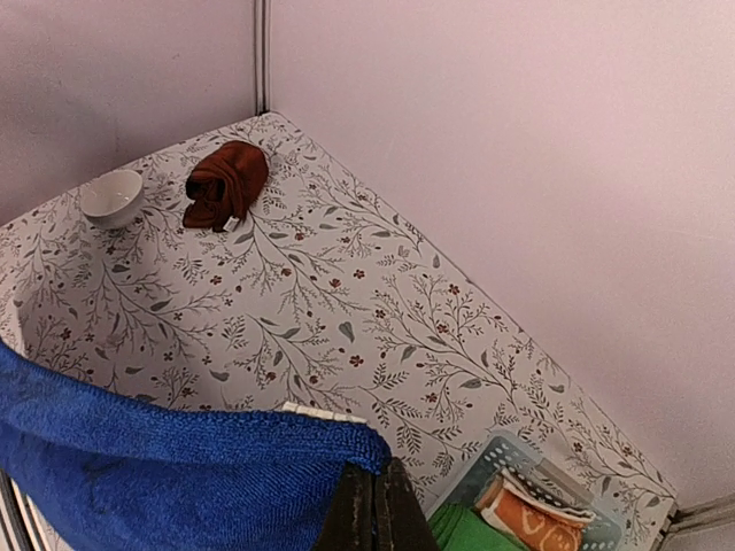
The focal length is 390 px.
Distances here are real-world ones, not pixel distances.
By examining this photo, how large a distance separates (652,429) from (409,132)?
56.7cm

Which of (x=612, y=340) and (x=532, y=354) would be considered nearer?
(x=612, y=340)

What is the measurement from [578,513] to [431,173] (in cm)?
49.5

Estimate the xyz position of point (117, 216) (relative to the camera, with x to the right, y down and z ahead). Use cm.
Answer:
(-39.9, -9.0, 53.0)

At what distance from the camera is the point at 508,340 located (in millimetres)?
541

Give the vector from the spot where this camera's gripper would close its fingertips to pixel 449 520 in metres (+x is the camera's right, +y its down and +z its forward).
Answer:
(0.078, 0.192, 0.236)

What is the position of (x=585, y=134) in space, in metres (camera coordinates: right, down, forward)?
(0.231, -0.148, 0.358)

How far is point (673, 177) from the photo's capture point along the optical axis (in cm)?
29.7

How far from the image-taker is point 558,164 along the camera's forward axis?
1.320 ft

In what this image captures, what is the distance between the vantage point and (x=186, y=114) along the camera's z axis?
768mm

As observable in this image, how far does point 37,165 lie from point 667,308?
1079mm

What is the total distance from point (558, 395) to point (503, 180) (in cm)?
30.8

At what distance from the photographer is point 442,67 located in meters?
0.462

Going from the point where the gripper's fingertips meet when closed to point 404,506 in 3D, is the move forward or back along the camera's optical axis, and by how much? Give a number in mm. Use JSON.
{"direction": "back", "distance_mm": 25}

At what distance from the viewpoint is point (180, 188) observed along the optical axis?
2.148ft

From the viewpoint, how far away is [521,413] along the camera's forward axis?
1.543 feet

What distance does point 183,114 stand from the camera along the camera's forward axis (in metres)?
0.763

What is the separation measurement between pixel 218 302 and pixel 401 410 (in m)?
0.287

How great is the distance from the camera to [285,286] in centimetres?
55.2

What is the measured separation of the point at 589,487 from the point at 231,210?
26.17 inches

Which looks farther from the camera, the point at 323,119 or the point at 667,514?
the point at 323,119

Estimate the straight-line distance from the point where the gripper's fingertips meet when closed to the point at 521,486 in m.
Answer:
0.363

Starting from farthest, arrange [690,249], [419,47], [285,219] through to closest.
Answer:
1. [285,219]
2. [419,47]
3. [690,249]

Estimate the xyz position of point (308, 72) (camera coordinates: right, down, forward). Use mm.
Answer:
(-120, -395, 697)

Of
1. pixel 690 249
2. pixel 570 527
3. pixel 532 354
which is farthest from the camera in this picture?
pixel 532 354

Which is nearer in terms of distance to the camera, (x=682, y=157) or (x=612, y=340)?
(x=682, y=157)

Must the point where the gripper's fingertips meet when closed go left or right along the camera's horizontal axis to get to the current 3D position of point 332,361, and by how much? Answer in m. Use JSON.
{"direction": "left", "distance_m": 0.048}
